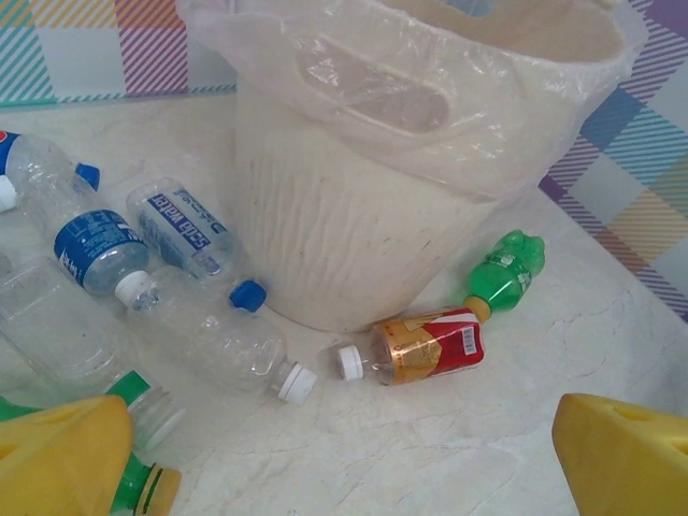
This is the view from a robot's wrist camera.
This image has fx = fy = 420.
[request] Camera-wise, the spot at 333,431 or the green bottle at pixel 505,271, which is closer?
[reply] the spot at 333,431
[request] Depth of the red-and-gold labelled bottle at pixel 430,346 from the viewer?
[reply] 37.6 centimetres
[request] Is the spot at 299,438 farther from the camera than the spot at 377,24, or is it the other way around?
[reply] the spot at 299,438
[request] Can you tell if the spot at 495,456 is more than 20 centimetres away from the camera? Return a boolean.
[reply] true
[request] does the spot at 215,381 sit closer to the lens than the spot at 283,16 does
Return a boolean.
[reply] false
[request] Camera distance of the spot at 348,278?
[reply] 34.7 centimetres
